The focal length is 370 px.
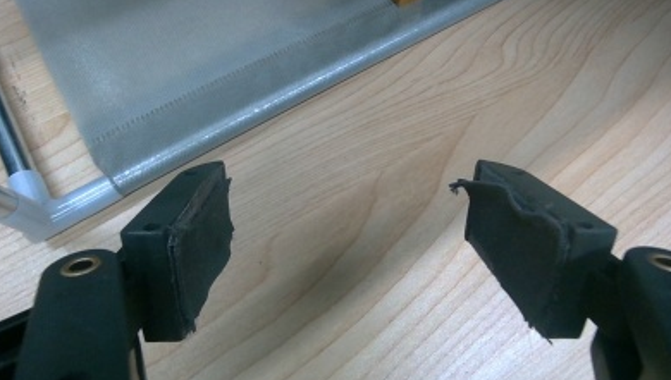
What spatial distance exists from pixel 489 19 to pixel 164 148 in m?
0.176

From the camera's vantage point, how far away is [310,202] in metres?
0.157

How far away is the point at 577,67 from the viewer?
0.634ft

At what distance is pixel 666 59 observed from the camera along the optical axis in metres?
0.199

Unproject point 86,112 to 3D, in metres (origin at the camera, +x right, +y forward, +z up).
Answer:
(-0.109, 0.160, 0.034)

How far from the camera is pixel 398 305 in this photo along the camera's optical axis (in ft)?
0.476

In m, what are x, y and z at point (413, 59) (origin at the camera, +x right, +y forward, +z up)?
(0.039, 0.187, 0.065)

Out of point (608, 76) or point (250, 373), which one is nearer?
point (250, 373)

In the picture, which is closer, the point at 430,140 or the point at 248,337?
the point at 248,337

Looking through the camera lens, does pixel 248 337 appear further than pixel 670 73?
No

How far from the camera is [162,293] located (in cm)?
7.4

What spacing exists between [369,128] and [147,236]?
11.9 centimetres

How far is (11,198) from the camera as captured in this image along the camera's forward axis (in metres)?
0.118

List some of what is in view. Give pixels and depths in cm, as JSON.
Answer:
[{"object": "wooden table", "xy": [443, 119], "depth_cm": 17.6}]

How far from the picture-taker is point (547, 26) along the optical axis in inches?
7.93

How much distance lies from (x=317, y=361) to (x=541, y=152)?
13.5 cm

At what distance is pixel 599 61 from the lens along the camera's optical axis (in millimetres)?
196

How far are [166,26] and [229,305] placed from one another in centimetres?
13.6
